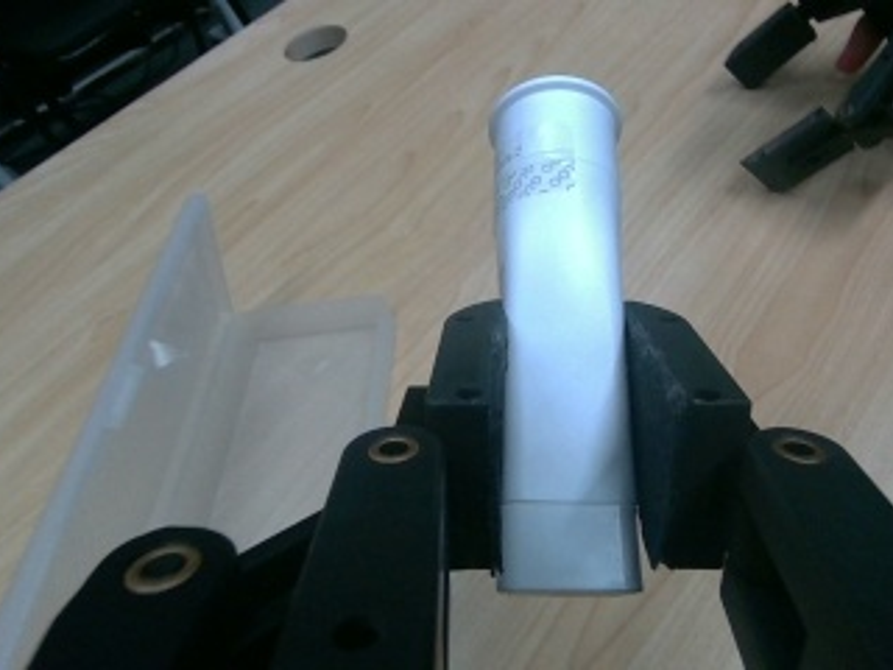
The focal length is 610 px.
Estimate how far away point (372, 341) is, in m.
0.269
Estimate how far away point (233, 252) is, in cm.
32.3
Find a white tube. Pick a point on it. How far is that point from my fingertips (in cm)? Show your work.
Where the fingertips would meet: pixel (556, 375), depth ≈ 11.4 cm
White tube: pixel (556, 319), depth ≈ 9.9 cm
Forward = object depth − fingertip depth = 9.9 − 11.4 = -1.5 cm
Right of the fingertips ≈ -0.1 cm
Down from the fingertips ≈ -1.0 cm
Distance = √(forward² + right² + down²) = √((-1.5)² + (-0.1)² + (-1.0)²) = 1.8 cm
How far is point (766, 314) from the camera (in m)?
0.244
